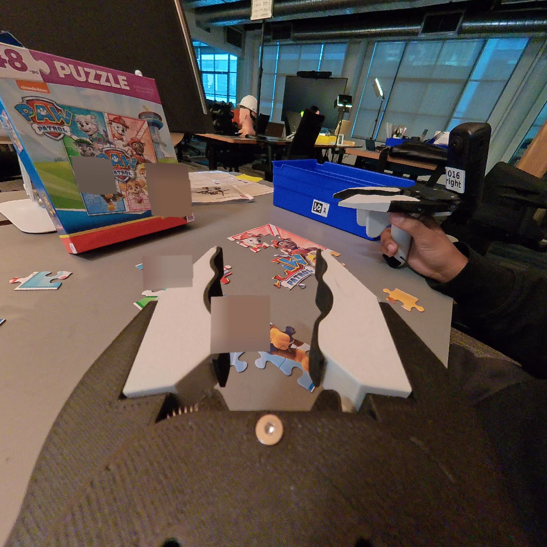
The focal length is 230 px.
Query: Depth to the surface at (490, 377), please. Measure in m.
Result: I'd estimate 0.285 m.
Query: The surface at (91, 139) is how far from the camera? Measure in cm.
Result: It's about 28.6 cm away.
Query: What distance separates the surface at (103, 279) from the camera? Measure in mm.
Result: 272 mm.
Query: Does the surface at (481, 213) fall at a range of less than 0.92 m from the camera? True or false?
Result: False
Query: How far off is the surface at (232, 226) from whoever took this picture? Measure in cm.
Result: Maybe 44.7 cm.
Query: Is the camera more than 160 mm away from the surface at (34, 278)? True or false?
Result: True
